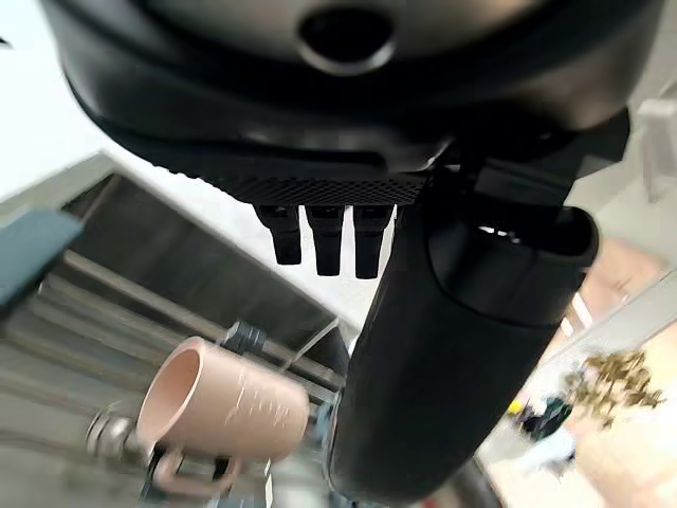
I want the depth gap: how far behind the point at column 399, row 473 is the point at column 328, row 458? 22 millimetres.
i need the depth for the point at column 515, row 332 63 millimetres.
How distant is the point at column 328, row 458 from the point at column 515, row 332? 78 millimetres.
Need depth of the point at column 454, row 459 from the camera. 80 millimetres.
